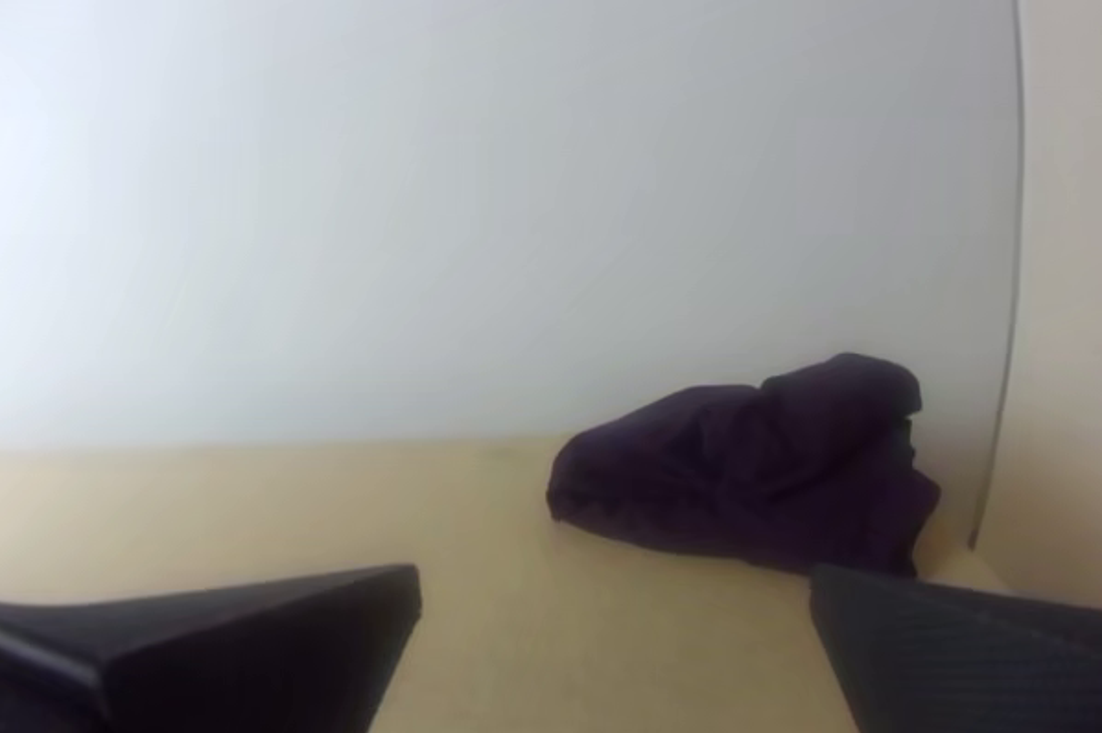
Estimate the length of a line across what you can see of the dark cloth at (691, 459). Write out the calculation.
Physical span ≈ 22.7 cm
Endpoints: (558, 457), (913, 464)
Span in pixels = sqrt((913 - 558)^2 + (464 - 457)^2) = 355 px
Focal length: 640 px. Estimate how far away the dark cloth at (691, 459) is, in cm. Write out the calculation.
Distance = focal length * physical span / span in pixels = 640 * 22.7 / 355 = 40.9 cm
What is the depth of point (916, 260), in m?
0.663
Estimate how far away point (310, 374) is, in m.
0.650
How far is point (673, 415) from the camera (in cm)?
42.2
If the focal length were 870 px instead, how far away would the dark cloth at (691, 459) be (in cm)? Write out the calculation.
Distance = focal length * physical span / span in pixels = 870 * 22.7 / 355 = 55.6 cm
